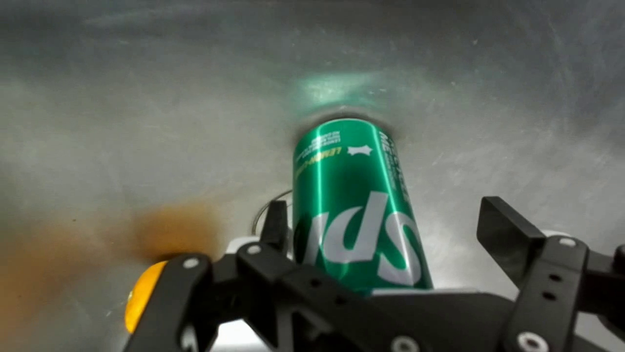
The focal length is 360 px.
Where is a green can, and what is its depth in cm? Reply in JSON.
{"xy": [357, 240], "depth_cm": 13.1}
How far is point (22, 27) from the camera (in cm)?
14.2
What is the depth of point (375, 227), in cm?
13.5
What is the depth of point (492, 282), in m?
0.301
